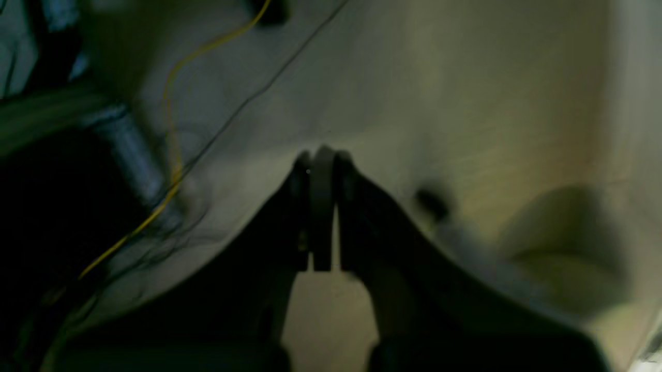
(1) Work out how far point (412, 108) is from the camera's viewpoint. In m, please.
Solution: It's about 0.28 m away.
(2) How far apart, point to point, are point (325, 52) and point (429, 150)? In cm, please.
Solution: Around 14 cm, point to point.
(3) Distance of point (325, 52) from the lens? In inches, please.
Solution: 10 in or so.
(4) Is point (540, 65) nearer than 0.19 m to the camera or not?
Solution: No
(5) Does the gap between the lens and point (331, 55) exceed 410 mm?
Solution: No
